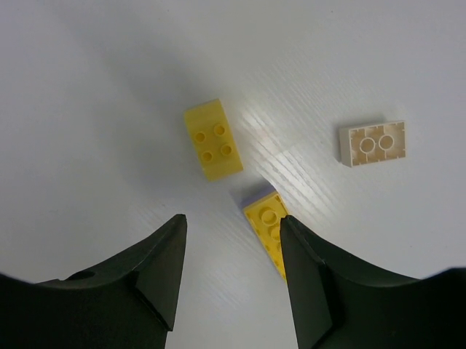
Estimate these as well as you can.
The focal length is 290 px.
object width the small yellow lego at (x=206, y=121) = 31 mm
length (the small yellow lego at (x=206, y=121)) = 61 mm
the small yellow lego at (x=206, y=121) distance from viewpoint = 224 mm
